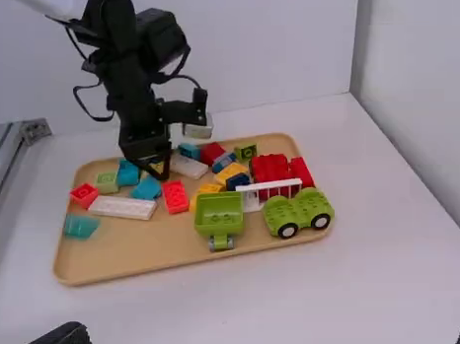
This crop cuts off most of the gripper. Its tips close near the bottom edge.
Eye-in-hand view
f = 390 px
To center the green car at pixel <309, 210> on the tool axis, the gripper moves 48 millimeters to the right and 175 millimeters down.
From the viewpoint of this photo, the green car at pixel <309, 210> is 539 millimeters away.
